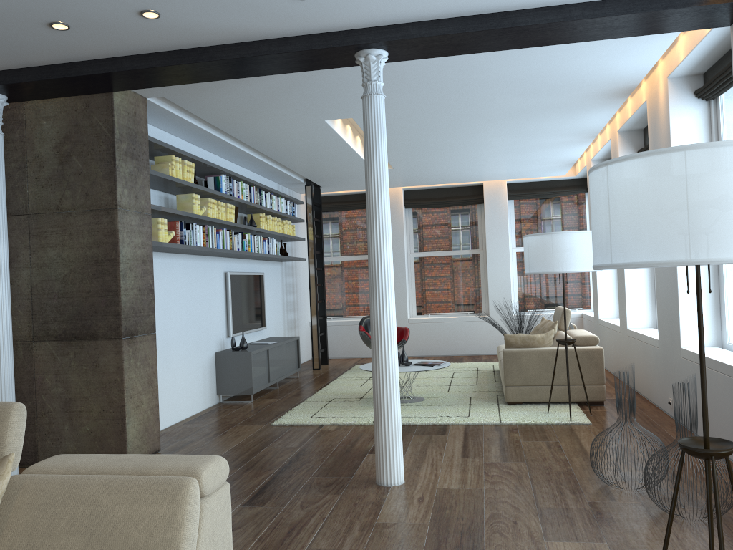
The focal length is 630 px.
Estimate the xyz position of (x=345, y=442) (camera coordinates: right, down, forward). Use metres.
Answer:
(-0.18, 1.42, 5.41)

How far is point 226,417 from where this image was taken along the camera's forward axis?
21.8 ft

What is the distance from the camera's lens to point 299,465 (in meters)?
4.78

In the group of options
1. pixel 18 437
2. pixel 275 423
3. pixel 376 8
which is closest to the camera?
pixel 18 437

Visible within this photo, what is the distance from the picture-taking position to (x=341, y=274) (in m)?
11.9

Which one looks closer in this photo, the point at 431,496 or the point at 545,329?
the point at 431,496

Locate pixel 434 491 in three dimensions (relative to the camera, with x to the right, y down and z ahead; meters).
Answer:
(0.43, 1.38, 4.04)

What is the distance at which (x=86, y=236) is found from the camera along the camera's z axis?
4938 mm

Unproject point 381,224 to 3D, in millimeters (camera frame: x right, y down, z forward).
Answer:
(98, -336, 4224)

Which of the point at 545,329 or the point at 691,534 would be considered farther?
the point at 545,329

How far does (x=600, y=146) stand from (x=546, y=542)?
6558 mm

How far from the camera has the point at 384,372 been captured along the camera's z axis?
165 inches

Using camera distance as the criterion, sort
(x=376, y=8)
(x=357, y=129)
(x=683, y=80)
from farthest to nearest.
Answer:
(x=357, y=129) → (x=683, y=80) → (x=376, y=8)

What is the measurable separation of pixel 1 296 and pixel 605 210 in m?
4.42

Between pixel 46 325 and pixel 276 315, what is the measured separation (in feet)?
16.2

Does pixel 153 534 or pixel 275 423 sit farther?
pixel 275 423

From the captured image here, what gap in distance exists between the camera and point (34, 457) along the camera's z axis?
197 inches

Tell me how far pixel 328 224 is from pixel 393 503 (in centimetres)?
847

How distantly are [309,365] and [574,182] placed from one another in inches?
219

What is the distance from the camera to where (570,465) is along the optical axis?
4482 mm

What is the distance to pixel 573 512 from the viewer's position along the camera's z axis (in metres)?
3.59

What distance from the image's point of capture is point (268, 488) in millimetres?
4262

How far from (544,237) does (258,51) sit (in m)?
2.99
